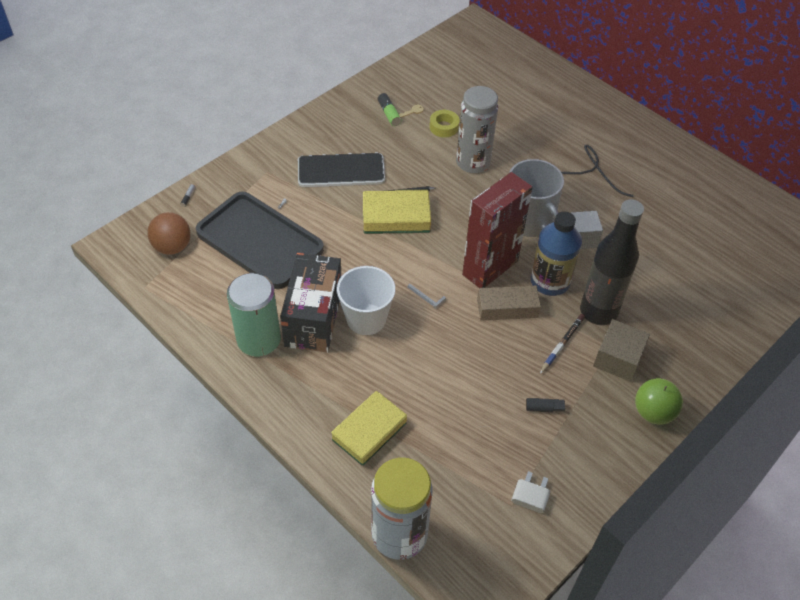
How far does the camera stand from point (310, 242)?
1.489 meters

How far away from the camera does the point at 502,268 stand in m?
1.448

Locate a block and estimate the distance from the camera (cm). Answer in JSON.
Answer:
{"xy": [588, 228], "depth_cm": 146.8}

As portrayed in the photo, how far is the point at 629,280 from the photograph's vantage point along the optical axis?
1.332 m

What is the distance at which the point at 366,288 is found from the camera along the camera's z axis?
139.4cm

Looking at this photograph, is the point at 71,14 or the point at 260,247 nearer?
the point at 260,247

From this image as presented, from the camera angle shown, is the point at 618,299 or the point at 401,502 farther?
the point at 618,299

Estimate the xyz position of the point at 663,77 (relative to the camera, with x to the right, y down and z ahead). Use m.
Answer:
(0.471, -0.397, 1.642)

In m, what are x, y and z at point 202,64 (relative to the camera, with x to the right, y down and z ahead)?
(-0.665, -0.793, 3.095)

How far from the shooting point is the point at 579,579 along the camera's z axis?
74.7cm

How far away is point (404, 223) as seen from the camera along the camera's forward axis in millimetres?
1489

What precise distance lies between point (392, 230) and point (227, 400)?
0.396 meters

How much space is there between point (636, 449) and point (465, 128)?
59.0 centimetres

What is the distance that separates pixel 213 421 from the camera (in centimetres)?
227.2

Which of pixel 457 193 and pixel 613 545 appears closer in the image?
pixel 613 545

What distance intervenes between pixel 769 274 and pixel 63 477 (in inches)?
63.78

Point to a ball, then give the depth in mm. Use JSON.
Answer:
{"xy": [168, 233], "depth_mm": 1421}

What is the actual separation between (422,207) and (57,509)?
1.213 m

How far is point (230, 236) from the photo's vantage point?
4.898 ft
